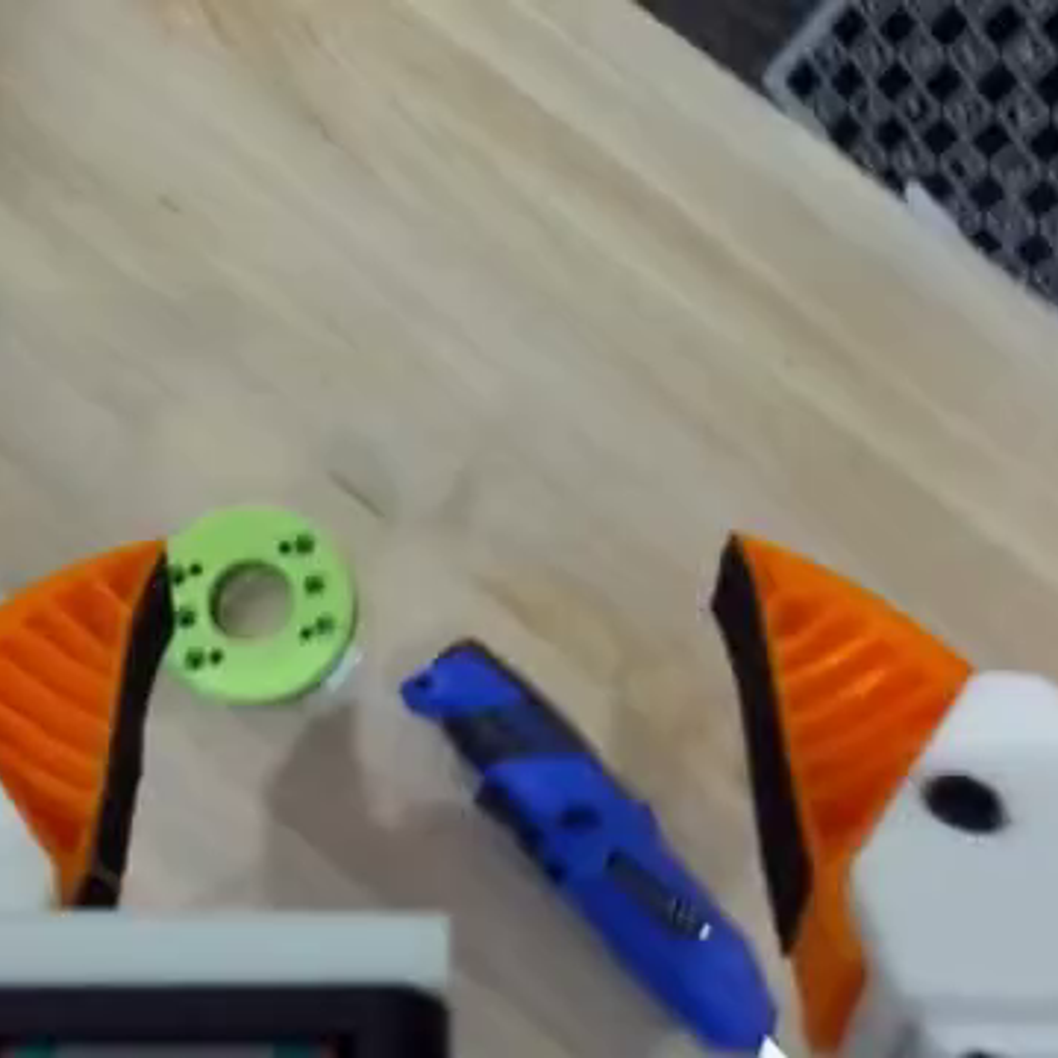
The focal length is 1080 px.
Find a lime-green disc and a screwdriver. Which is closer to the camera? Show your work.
Lime-green disc: at (257, 601), depth ~ 48.6 cm
Screwdriver: at (586, 839), depth ~ 43.8 cm
Comparison: 43.8 < 48.6
Answer: screwdriver
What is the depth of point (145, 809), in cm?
46.4
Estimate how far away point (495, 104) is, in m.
0.568
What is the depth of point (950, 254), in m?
0.571
